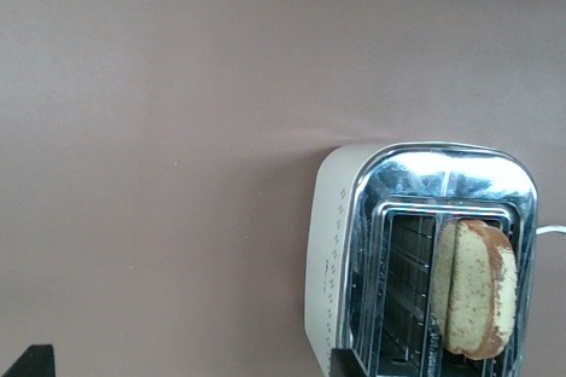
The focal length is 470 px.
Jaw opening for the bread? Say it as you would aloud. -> Six centimetres
